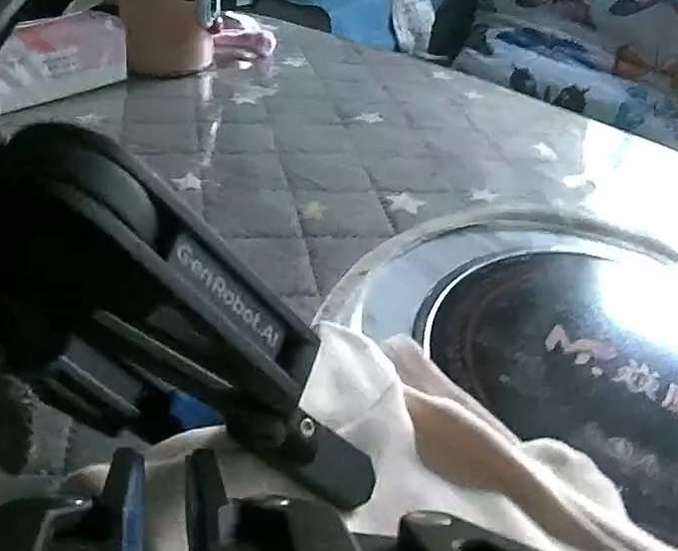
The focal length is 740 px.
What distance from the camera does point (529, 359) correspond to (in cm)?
35.0

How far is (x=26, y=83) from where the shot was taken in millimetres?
521

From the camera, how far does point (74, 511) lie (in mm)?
90

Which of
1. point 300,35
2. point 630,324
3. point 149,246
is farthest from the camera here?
point 300,35

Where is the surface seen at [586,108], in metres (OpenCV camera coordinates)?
(0.580, -0.372, 1.606)

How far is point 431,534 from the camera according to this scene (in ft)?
0.283

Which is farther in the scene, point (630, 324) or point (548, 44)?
point (548, 44)

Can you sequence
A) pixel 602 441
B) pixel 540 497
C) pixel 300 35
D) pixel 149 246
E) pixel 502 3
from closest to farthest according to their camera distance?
pixel 149 246
pixel 540 497
pixel 602 441
pixel 300 35
pixel 502 3

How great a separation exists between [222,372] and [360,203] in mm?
295

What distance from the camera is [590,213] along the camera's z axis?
0.488m

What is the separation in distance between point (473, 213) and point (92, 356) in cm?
30.1

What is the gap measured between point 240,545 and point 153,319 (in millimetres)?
75

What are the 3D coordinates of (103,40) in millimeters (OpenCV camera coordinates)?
(-185, -194, 561)

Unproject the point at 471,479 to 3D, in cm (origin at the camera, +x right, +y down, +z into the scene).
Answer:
(4.8, 7.0, 24.9)

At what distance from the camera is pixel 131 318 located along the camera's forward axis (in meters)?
0.156

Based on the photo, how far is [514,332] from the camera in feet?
1.200

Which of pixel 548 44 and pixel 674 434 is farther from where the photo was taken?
pixel 548 44

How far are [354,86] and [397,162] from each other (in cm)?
15.4

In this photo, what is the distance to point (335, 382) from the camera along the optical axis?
25.3 cm

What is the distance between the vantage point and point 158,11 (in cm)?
57.9

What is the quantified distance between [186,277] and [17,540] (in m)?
0.085

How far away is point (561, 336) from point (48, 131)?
0.291 meters

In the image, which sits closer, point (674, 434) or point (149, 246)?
point (149, 246)
